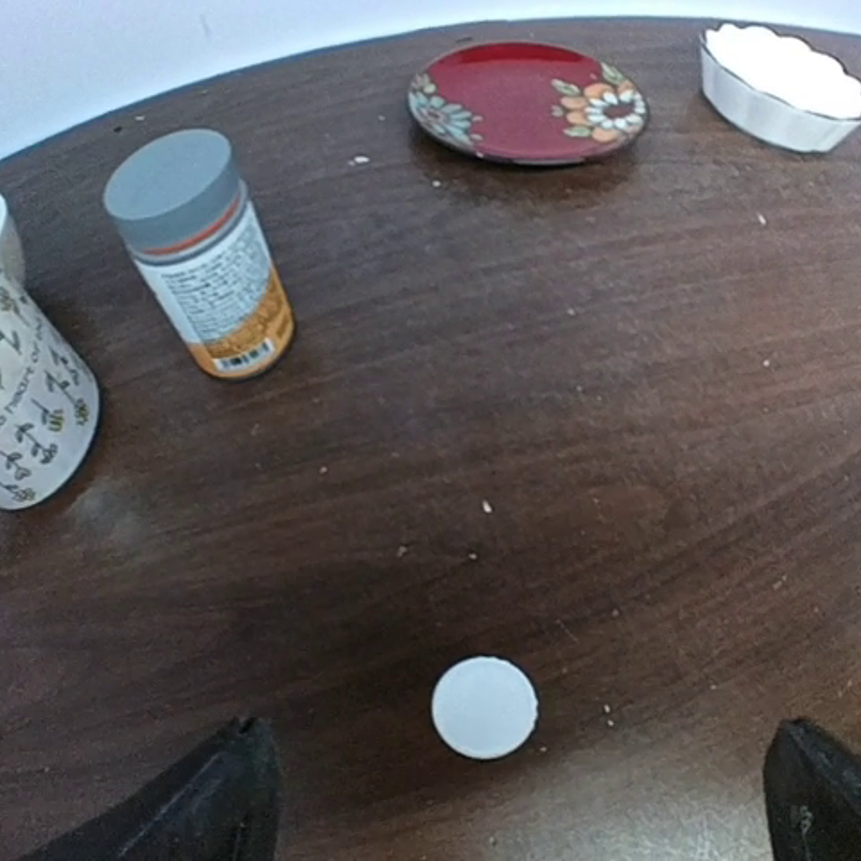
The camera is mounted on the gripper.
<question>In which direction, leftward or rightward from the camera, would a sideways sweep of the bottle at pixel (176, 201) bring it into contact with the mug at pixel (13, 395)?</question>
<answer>leftward</answer>
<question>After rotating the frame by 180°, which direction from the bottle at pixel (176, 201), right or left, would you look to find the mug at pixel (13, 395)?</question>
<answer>right</answer>
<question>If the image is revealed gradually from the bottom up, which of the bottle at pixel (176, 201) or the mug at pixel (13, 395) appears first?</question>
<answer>the mug</answer>
